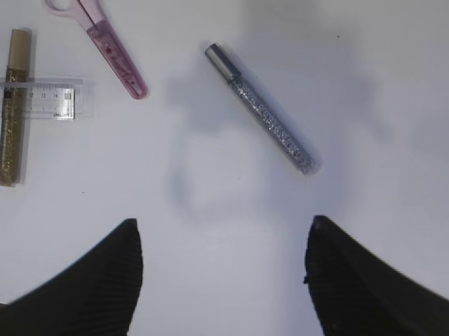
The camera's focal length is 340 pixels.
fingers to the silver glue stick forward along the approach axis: 6.4 in
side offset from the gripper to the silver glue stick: Right by 1.4 in
